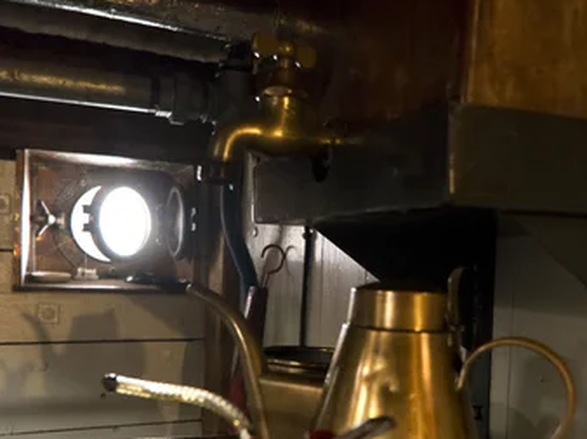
**How far away does the brass can lid @ 398,309 sit from the point where this was shot? Give it in cm. Just the number.**
71.3

**Which one is more in the foreground, the spot at 271,137 or the spot at 466,87?**
spot at 466,87

**How far is the spot at 408,408 from where the picture was taken? Give it in cm. Just the number.**
69.6

**What's the 3D distance the metal pipe @ 244,353 to the brass can lid @ 398,309? Give it in cm. Just the number.**
16.2

**Give the 3D distance separating the spot at 377,346 and the spot at 271,137. Give it in cm. Just the number.**
22.4

**how far away is the spot at 408,408 from the spot at 466,87
Give it in cm. Just the number.**
25.7

**Can you tell how far the metal pipe @ 244,353 is from the camera? Give it in cm. Just the number.**
79.3

**Along the viewing direction, how far away is the spot at 377,346? Give it in cm. Just the number.**
71.4

